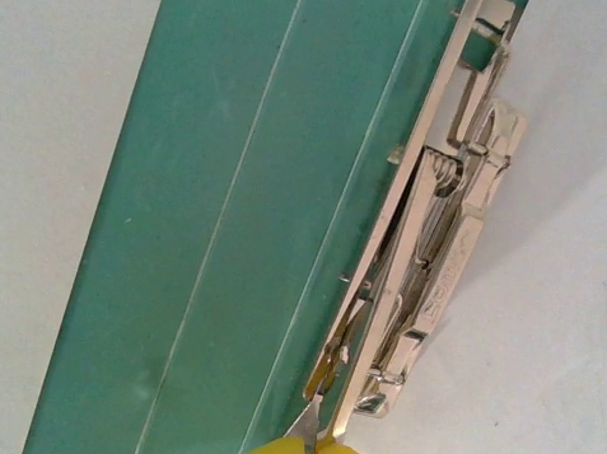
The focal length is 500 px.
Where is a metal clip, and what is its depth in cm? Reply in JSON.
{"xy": [448, 176], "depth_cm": 9.6}
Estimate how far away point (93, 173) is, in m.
0.073
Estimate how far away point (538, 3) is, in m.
0.091
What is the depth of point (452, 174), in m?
0.096
